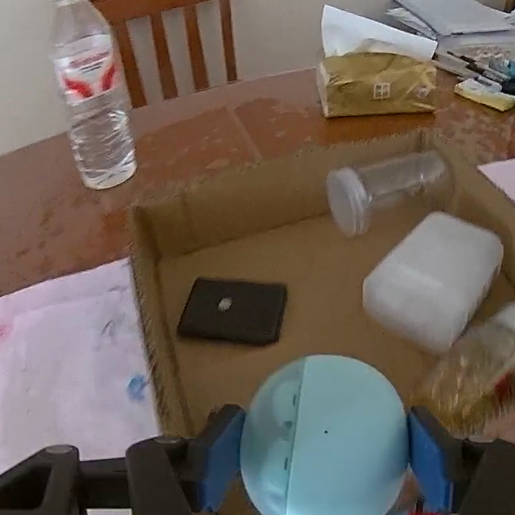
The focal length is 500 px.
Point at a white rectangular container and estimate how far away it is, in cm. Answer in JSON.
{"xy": [433, 280], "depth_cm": 29.0}
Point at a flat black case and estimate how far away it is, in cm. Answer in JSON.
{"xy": [234, 311], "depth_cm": 32.9}
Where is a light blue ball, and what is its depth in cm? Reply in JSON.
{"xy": [326, 455], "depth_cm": 13.0}
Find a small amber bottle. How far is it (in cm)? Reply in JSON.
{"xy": [487, 361], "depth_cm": 26.5}
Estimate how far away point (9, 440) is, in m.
0.280
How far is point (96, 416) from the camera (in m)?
0.299
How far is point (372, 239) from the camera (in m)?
0.391
